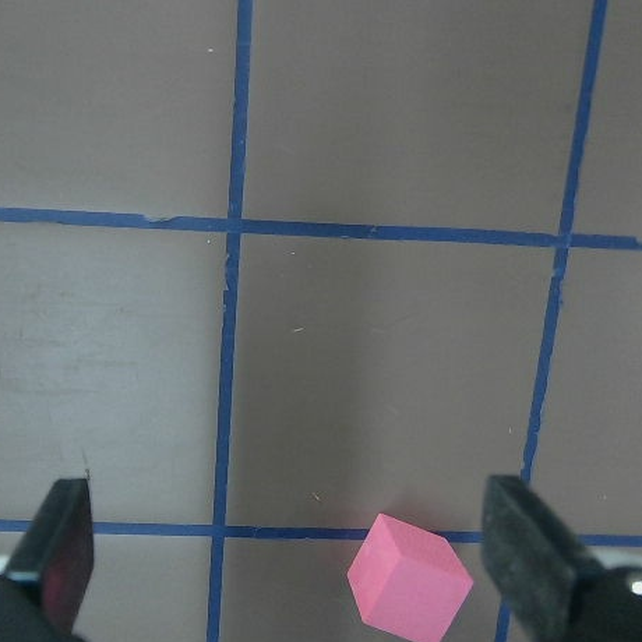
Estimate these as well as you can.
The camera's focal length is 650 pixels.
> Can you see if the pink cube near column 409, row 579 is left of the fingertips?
No
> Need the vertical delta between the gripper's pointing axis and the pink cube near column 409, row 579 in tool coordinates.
0.191 m down
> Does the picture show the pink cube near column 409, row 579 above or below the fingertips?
Below
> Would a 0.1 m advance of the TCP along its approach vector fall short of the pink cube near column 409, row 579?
Yes
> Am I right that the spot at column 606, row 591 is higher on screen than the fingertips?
No
